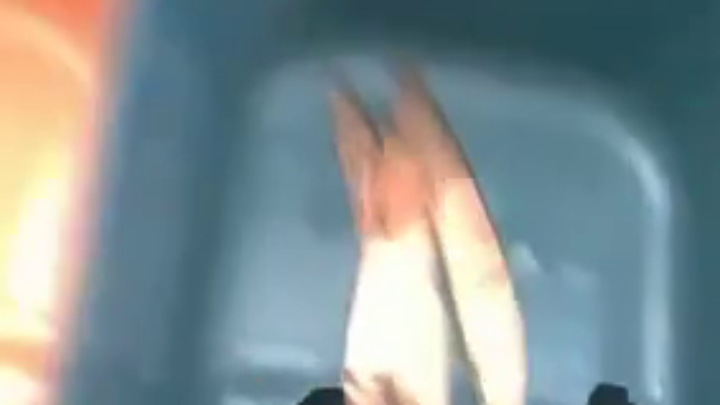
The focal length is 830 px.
Question: Let me know whether the surface at [672, 278] is farther from the camera than 10 centimeters.
A) No B) Yes
Answer: B

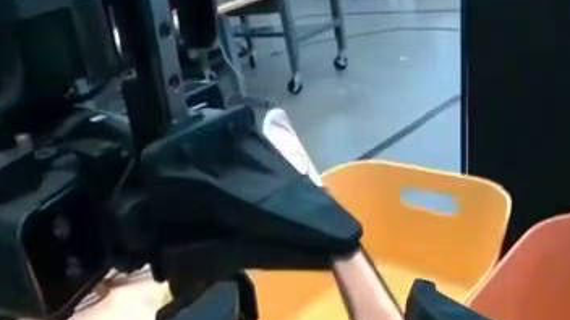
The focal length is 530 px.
Question: Let me know whether the surface at [324, 306] is farther from the camera than 40 centimeters.
A) No B) Yes
Answer: B

